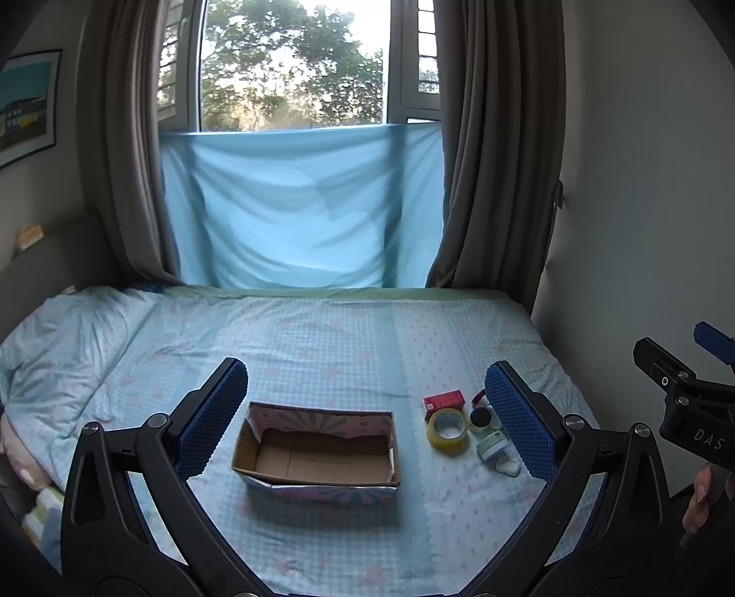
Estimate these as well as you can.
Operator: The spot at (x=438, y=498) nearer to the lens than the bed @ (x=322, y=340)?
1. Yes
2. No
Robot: 1
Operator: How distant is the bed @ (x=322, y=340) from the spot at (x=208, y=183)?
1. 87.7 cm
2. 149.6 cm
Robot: 1
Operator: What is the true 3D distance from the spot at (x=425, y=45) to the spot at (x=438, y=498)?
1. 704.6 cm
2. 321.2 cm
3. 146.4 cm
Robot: 3
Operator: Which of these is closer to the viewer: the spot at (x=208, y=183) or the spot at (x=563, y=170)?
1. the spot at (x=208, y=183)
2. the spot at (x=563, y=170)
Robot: 2
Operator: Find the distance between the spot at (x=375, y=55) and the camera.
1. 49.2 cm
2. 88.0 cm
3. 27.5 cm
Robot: 2
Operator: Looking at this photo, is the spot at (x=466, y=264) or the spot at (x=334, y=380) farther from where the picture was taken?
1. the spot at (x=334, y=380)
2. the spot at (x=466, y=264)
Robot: 2
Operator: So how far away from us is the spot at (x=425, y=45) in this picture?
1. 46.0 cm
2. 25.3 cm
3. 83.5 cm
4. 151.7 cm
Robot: 3
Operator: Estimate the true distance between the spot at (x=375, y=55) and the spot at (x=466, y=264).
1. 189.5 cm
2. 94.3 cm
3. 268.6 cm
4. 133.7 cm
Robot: 2
